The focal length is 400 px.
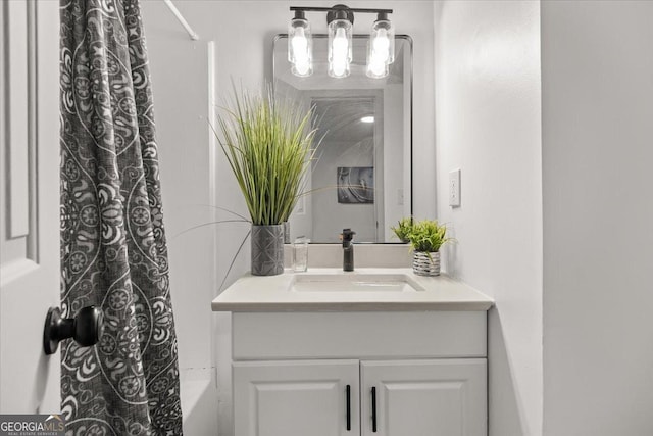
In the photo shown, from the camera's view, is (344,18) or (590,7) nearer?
(590,7)

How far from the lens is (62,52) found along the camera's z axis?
0.83 meters

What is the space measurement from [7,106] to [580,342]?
1050mm

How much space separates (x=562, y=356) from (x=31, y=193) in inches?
38.7

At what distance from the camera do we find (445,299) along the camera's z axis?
3.64 feet

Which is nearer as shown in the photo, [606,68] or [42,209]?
[42,209]

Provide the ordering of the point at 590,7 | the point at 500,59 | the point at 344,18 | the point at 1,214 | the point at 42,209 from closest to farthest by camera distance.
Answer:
the point at 1,214
the point at 42,209
the point at 590,7
the point at 500,59
the point at 344,18

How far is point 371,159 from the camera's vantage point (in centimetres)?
170

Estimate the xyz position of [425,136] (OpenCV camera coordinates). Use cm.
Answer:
(43, -35, 172)

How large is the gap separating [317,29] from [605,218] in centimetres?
133

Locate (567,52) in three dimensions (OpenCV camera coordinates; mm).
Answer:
(506, -347, 842)

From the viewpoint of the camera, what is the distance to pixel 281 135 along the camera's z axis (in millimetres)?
1475

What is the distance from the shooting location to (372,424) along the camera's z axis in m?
1.10

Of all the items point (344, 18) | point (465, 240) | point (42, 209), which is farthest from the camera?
point (344, 18)

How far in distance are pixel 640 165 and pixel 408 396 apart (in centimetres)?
79

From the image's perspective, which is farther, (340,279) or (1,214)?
(340,279)

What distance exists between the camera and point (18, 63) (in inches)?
17.7

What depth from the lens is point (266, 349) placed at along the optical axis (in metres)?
1.10

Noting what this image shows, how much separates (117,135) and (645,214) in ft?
3.91

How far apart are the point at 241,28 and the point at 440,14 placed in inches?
32.4

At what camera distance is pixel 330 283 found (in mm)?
1521

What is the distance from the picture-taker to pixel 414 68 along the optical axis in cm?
172

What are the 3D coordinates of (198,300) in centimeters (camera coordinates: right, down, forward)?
(-51, 33, 161)
